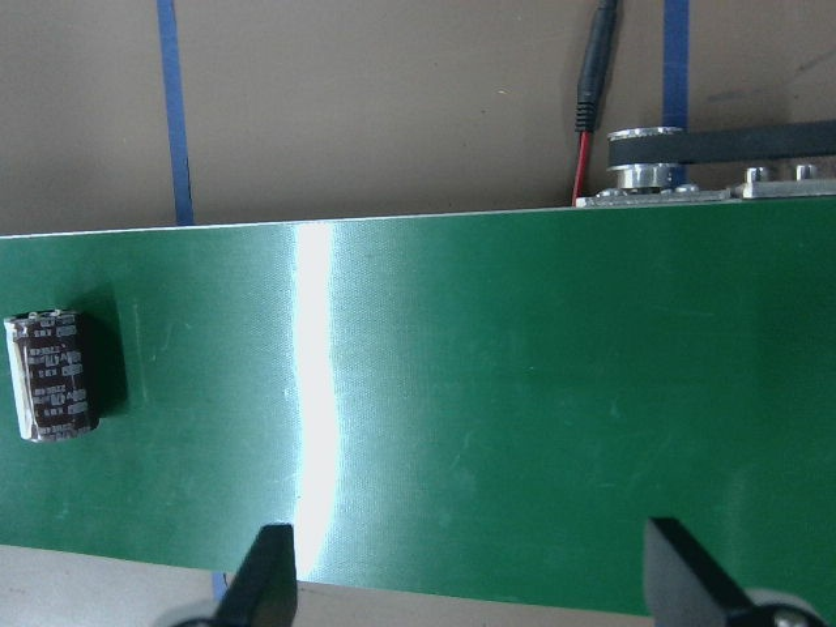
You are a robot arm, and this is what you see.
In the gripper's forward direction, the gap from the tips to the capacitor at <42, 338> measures 3.8 in.
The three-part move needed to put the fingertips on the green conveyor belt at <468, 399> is 0.2 in to the right, 0.8 in up and 2.9 in forward.
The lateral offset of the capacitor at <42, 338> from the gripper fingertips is 6.7 in to the left.
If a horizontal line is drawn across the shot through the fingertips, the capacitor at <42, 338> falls above it.
